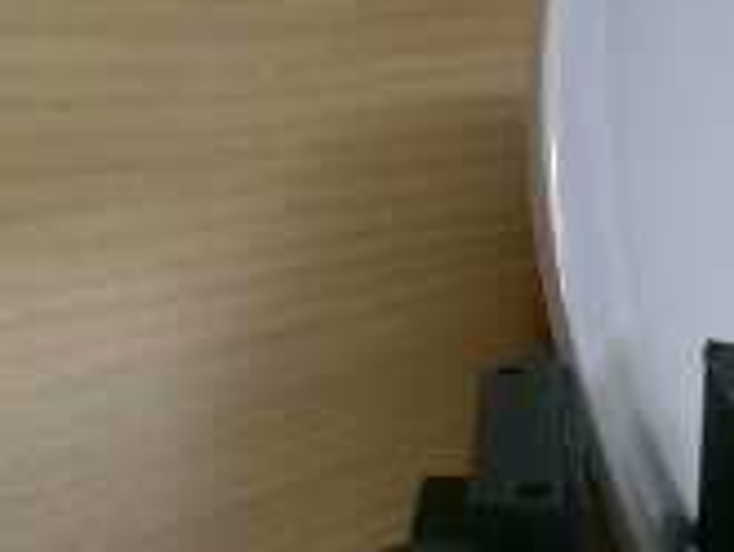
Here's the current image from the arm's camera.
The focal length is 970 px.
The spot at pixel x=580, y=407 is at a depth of 0.097 meters.
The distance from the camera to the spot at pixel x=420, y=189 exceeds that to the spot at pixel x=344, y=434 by 0.030 meters.
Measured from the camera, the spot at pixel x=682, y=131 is 0.158 meters away.
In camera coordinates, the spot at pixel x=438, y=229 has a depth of 0.172 meters.
